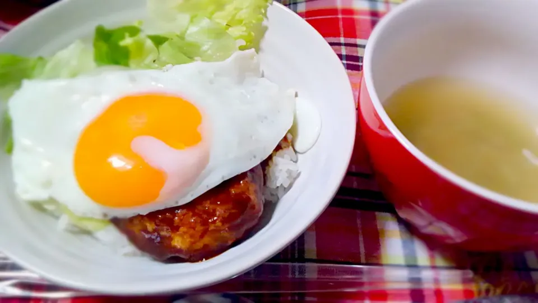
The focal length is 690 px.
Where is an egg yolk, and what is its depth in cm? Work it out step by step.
Location: (136, 163)
Opposite edges: (78, 180), (201, 119)
Apparent span = sqrt((201 - 78)^2 + (180 - 119)^2) = 137 px
Physical span ≈ 5.2 cm
Depth = focal length * physical span / apparent span = 690 * 5.2 / 137 = 26.2 cm
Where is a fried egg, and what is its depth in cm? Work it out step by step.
Location: (145, 135)
Opposite edges: (13, 157), (293, 108)
Apparent span = sqrt((293 - 13)^2 + (157 - 108)^2) = 284 px
Physical span ≈ 11.0 cm
Depth = focal length * physical span / apparent span = 690 * 11.0 / 284 = 26.7 cm
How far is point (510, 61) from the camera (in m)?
0.285
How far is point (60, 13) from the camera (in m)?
0.300
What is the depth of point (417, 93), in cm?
28.5
